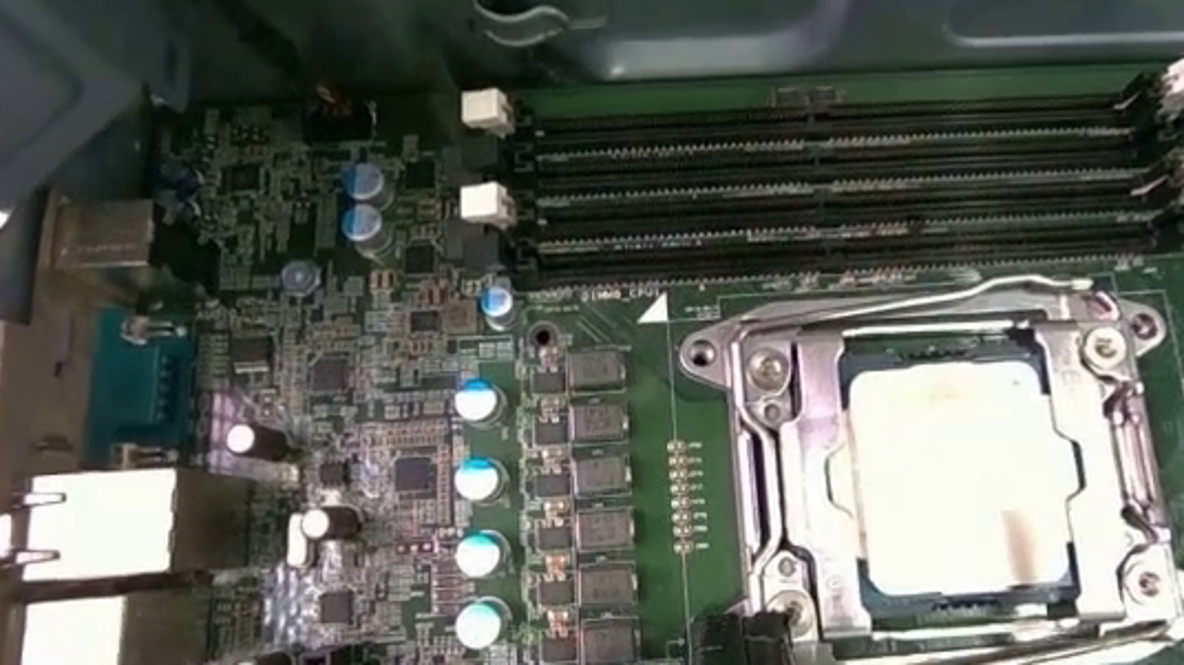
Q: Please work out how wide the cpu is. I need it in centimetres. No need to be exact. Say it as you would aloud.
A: Five centimetres
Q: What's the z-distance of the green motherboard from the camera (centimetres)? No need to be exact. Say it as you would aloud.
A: Eighteen centimetres
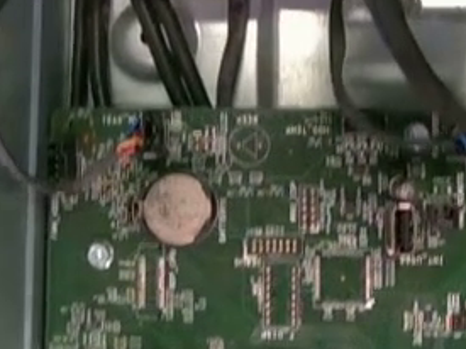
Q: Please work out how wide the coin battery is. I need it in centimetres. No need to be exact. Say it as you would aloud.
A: Two centimetres
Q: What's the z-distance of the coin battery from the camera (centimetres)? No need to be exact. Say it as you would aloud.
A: Twenty centimetres
